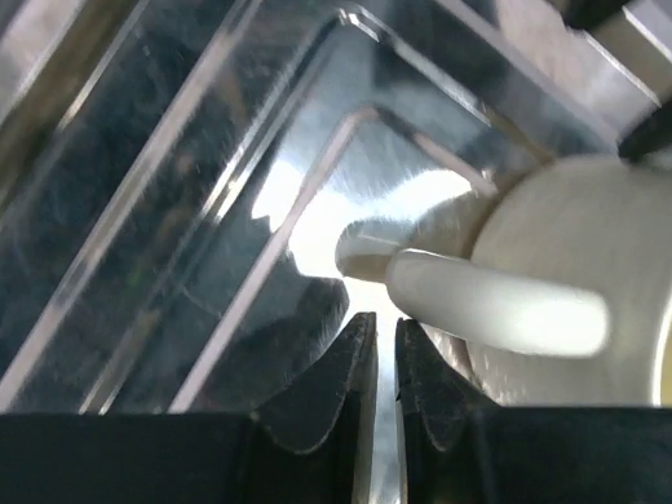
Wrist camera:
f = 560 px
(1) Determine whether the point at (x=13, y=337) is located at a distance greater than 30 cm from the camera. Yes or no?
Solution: no
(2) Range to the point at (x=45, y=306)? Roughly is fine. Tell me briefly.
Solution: Roughly 16 cm from the viewpoint.
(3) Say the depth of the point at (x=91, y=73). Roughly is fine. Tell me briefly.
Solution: It's roughly 16 cm from the lens.
